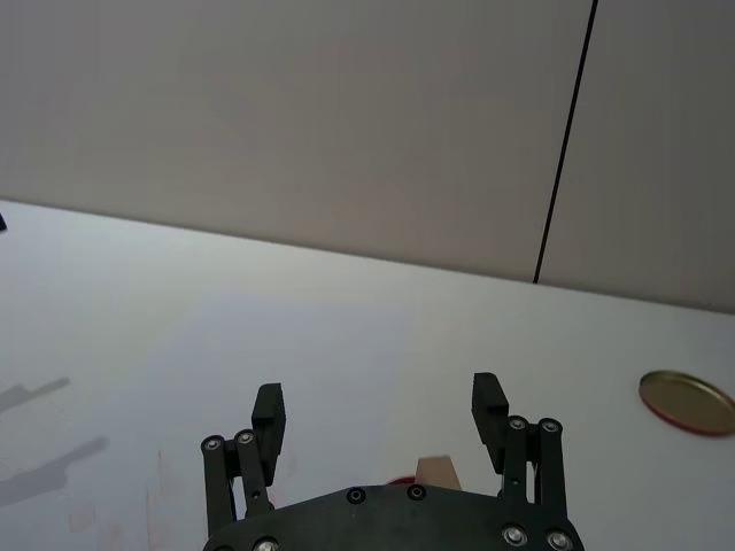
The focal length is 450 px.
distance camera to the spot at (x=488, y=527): 10.0 cm
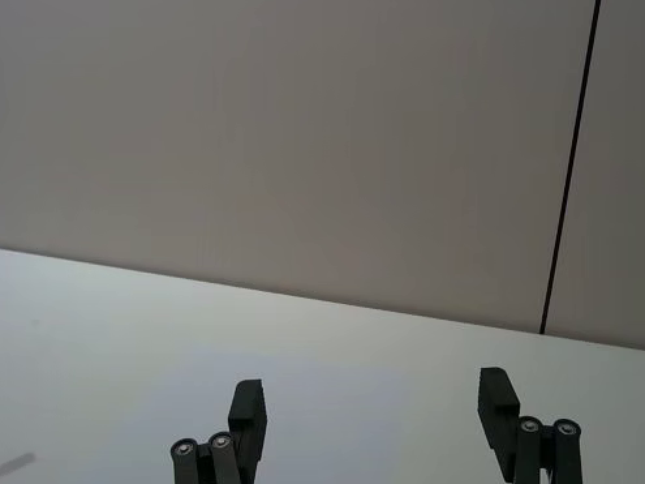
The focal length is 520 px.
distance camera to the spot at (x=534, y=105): 44.9 cm
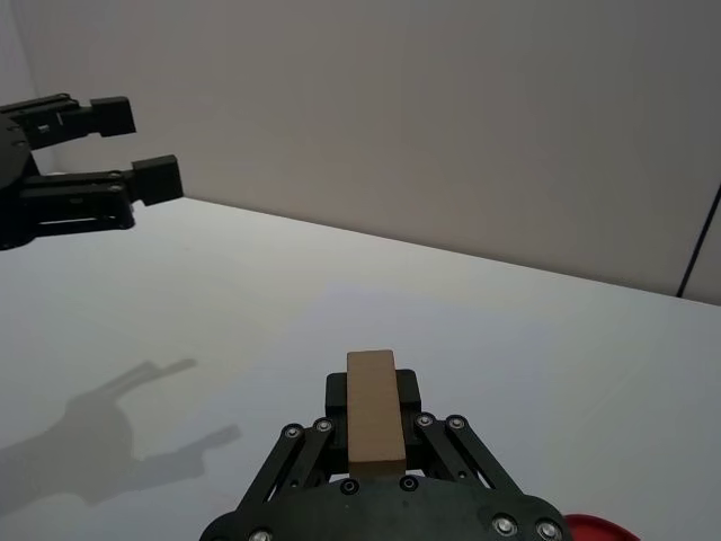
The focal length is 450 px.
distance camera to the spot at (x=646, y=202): 42.0 cm
